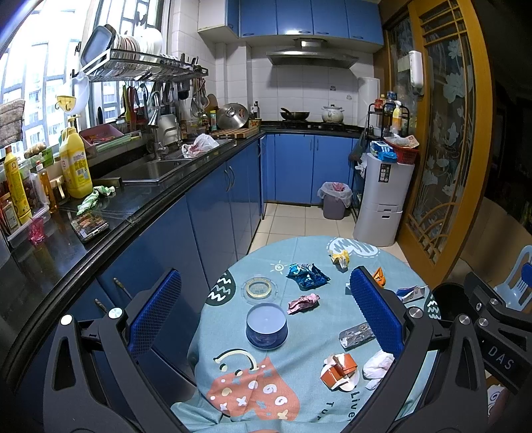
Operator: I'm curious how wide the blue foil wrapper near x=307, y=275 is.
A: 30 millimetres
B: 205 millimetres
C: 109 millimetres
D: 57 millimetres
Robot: D: 57 millimetres
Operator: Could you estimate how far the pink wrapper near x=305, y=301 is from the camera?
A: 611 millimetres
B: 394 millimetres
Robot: B: 394 millimetres
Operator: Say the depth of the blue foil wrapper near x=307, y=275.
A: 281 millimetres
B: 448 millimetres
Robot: B: 448 millimetres
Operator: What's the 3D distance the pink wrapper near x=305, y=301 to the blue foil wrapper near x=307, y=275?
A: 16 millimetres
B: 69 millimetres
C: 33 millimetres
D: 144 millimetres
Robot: B: 69 millimetres
